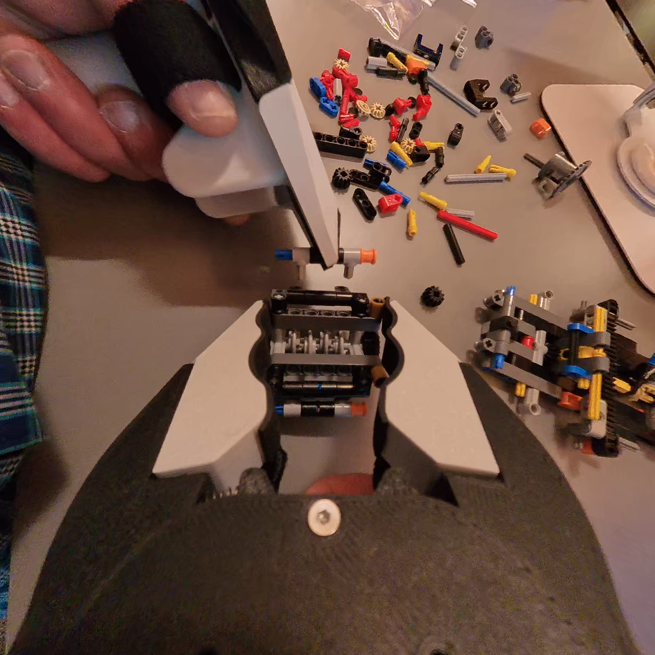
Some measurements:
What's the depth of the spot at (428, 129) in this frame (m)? 0.222 metres
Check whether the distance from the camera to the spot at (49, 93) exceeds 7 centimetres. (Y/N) Y
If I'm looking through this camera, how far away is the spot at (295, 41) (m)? 0.217 metres
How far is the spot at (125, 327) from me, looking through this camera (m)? 0.139 metres
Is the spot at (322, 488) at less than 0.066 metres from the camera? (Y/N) N
